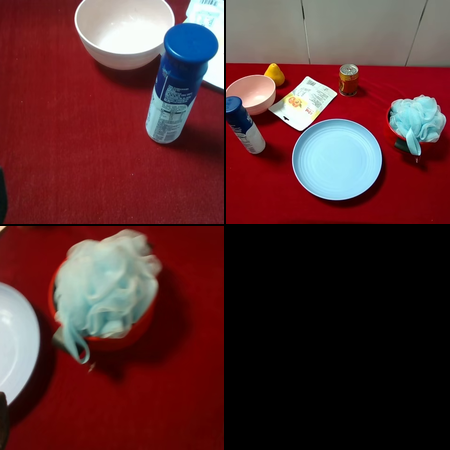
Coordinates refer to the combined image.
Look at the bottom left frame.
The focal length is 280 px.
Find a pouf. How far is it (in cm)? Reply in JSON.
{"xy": [107, 286], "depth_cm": 31.5}
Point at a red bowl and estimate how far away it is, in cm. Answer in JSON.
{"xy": [143, 323], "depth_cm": 36.9}
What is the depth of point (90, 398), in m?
0.399
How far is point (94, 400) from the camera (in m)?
0.397
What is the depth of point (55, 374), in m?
0.420
